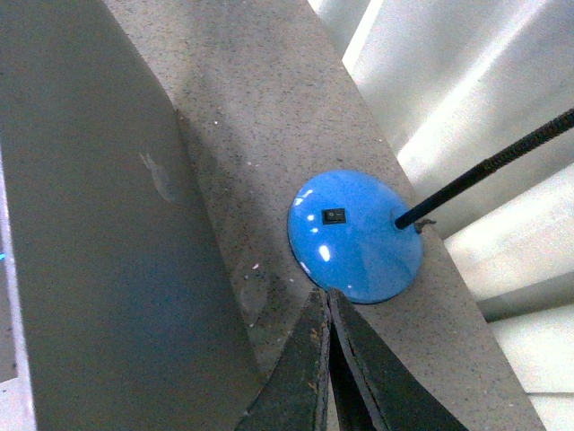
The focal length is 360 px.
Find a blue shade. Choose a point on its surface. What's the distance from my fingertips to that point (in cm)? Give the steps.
Where the fingertips would meet: at (315, 299), depth ≈ 10.0 cm
Blue shade: at (361, 256), depth ≈ 32.0 cm
Forward = object depth - fingertip depth = 32.0 - 10.0 = 22.0 cm
Right of the fingertips ≈ 5.9 cm
Down from the fingertips ≈ 1.0 cm
Total distance = √(forward² + right² + down²) = √(22.0² + 5.9² + 1.0²) = 22.8 cm
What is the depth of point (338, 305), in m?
0.089
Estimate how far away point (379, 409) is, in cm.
6.1
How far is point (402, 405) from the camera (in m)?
0.061
